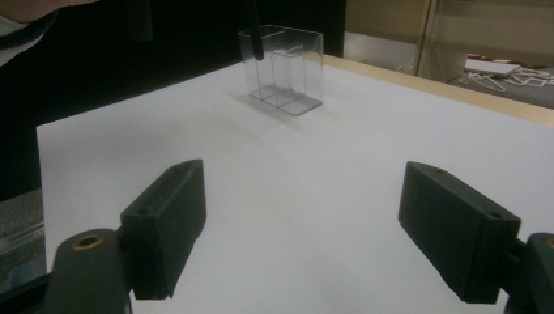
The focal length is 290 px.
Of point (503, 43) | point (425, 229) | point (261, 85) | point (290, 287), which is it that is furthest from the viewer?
point (503, 43)

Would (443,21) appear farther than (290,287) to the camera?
Yes

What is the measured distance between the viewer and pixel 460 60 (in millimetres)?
1998

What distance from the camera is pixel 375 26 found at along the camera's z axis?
180.3cm

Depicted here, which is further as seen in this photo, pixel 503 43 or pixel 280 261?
pixel 503 43

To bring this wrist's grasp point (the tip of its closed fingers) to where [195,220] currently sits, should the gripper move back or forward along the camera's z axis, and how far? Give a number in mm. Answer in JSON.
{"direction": "back", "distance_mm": 25}

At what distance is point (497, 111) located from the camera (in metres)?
0.373

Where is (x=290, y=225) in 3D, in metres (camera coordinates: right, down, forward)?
(0.013, 0.062, 0.254)

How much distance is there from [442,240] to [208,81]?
535mm

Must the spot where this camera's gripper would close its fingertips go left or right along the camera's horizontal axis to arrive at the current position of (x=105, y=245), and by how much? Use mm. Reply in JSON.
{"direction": "left", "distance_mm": 46}

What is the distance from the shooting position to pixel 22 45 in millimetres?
288

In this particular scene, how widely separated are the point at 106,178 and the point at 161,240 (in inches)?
12.63

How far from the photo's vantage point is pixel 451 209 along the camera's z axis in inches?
2.99

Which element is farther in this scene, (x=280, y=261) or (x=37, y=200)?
(x=37, y=200)

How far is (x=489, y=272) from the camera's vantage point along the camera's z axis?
0.069m

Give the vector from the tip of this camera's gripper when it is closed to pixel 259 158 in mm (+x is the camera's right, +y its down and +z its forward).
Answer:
(-29, -4, 226)

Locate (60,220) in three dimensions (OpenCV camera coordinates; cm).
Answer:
(-22.0, 6.5, 28.7)

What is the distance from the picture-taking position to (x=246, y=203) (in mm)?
282

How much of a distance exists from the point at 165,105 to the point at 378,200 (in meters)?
0.381

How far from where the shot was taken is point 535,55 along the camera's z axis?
132.2 centimetres

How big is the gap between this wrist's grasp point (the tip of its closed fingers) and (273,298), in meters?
0.132

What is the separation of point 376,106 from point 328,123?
3.31 inches

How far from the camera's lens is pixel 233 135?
15.24 inches

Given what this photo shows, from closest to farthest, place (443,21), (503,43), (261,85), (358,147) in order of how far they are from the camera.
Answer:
(358,147)
(261,85)
(503,43)
(443,21)

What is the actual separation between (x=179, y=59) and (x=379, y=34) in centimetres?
135.5

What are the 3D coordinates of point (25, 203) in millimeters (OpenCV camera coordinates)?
(-1191, 221, 1338)

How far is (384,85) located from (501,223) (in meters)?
0.442
